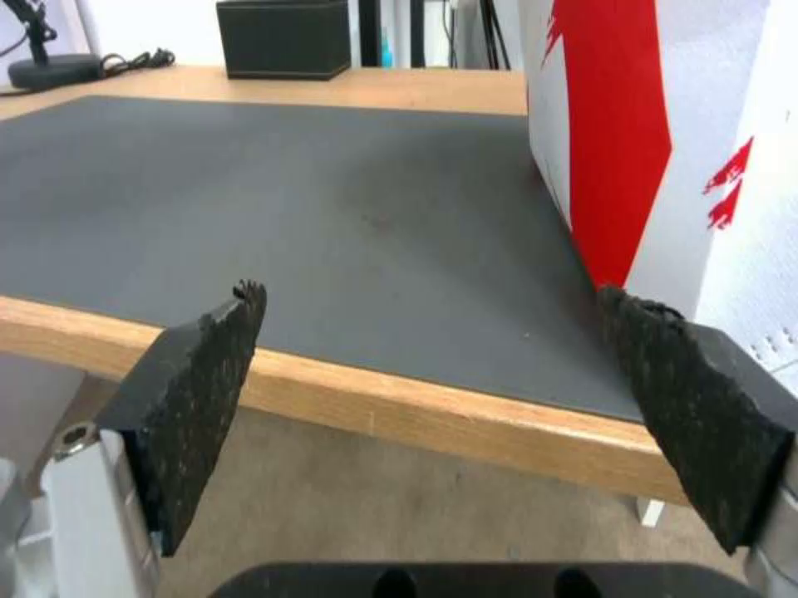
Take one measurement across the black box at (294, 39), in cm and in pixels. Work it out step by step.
Actual size ≈ 22.5 cm
Endpoints: (222, 39), (349, 39)
Apparent size = 349 - 222 = 127 px
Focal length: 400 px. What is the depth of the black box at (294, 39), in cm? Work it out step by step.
Depth = focal length × actual size / apparent size = 400 × 22.5 / 127 = 70.9 cm
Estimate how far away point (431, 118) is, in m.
0.513
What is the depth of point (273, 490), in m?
1.065
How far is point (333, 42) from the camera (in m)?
0.708
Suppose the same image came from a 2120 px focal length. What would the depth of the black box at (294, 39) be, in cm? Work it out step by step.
Depth = focal length × actual size / apparent size = 2120 × 22.5 / 127 = 375.6 cm
